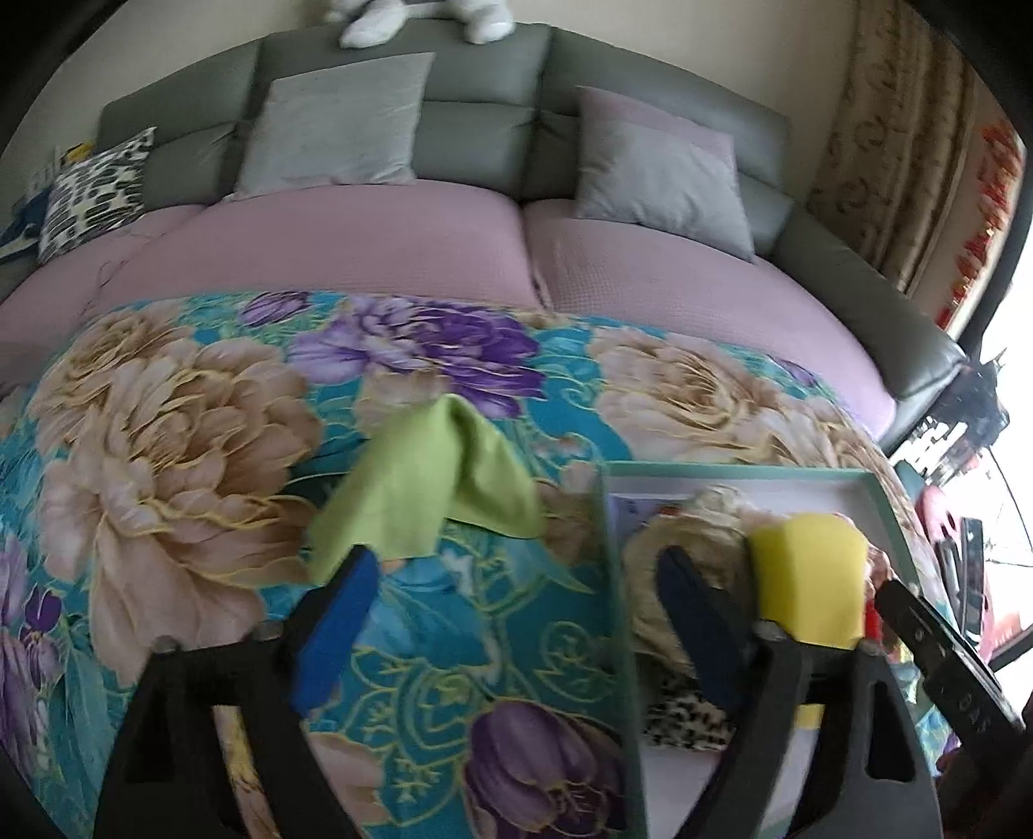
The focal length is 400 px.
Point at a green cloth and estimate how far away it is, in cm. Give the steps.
Position in the image: (427, 483)
Opposite edges: (401, 411), (431, 556)
Size in the image = sqrt((431 - 401)^2 + (556 - 411)^2) = 148 px
Physical size: about 7.4 cm
Distance from the camera = focal length * physical size / size in the image = 400 * 7.4 / 148 = 20.0 cm
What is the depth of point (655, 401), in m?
0.31
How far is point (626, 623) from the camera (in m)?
0.16
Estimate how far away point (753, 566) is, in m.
0.15
